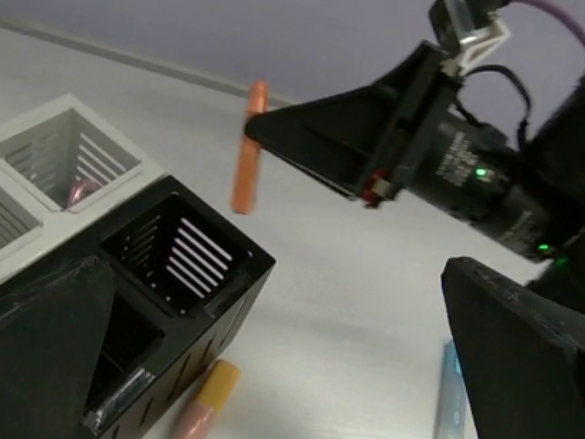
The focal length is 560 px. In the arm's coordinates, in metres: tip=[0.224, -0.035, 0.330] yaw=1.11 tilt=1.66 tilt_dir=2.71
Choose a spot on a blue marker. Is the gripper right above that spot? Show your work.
Blue marker: pixel (452, 402)
Where the gripper would land: below the image
Offset right in the image ≈ 0.265 m
Offset up in the image ≈ 0.141 m
Image right, in the arm's axes = (cos(yaw), sin(yaw)) = (cos(1.11), sin(1.11)) = (0.445, 0.896)
Image up, in the arm's axes = (-sin(yaw), cos(yaw)) = (-0.896, 0.445)
Move = offset right * image right + offset up * image up = 0.265 * (0.445, 0.896) + 0.141 * (-0.896, 0.445) = (-0.008, 0.300) m
New position = tip + move = (0.224, -0.035) + (-0.008, 0.300) = (0.216, 0.265) m
Distance to move = sqrt((-0.008)^2 + 0.300^2) = 0.300 m
Lined up (within 0.02 m)? 0.300 >= 0.02, so no
